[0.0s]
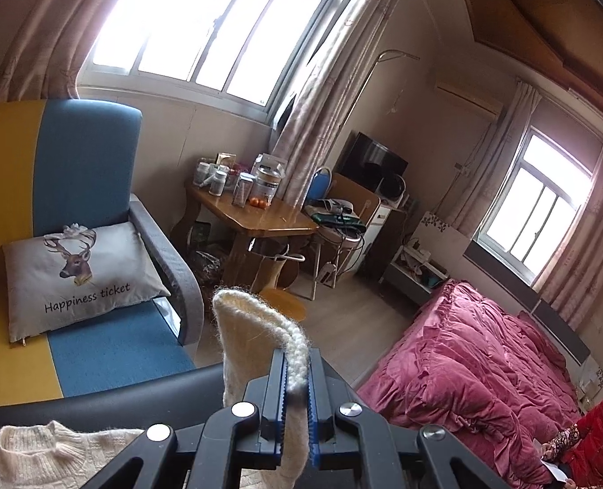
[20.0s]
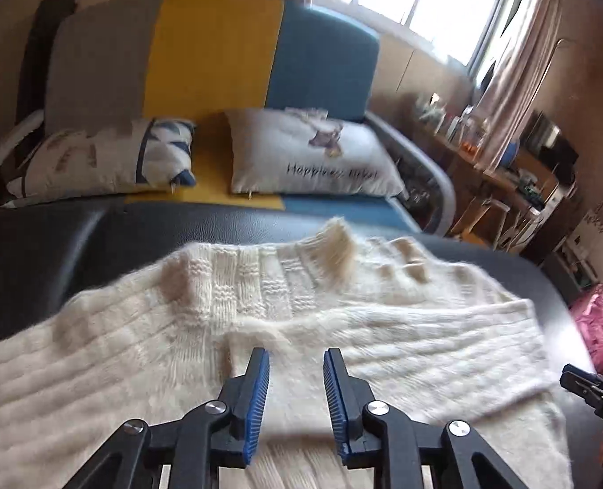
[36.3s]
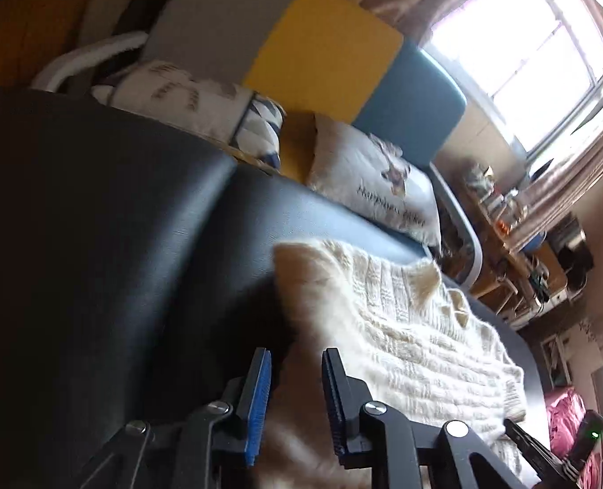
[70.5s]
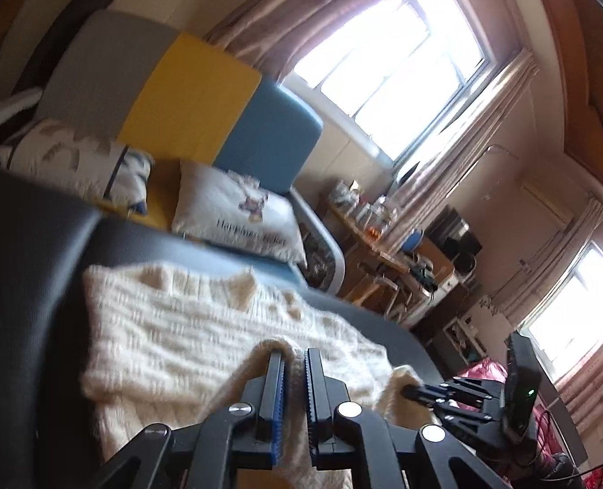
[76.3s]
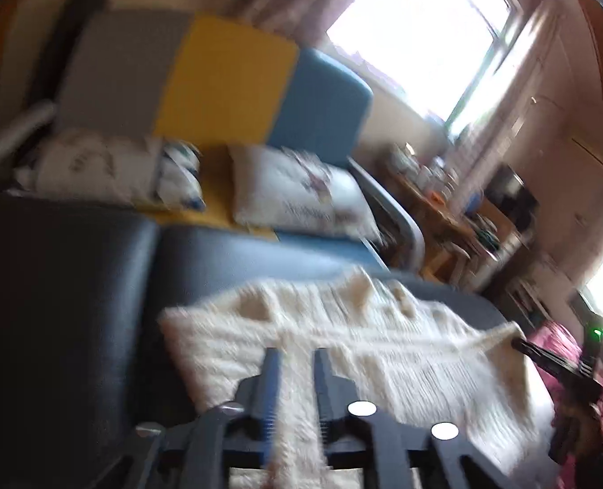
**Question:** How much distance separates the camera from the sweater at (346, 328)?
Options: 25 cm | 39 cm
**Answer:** 25 cm

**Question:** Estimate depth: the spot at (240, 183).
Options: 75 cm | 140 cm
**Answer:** 75 cm

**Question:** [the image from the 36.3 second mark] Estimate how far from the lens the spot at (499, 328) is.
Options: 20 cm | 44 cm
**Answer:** 44 cm

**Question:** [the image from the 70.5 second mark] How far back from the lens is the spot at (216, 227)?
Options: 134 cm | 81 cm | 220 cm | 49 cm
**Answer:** 81 cm

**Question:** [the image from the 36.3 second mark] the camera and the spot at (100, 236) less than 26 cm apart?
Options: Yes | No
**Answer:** Yes

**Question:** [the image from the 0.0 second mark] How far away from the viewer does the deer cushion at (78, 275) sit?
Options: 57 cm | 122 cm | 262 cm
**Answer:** 57 cm

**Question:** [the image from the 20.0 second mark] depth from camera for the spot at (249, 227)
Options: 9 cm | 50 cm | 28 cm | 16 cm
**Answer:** 28 cm

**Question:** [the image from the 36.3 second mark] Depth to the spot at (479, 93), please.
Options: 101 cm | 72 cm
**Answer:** 101 cm

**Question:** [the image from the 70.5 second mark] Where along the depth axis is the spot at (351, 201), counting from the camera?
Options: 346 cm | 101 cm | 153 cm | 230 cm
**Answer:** 153 cm

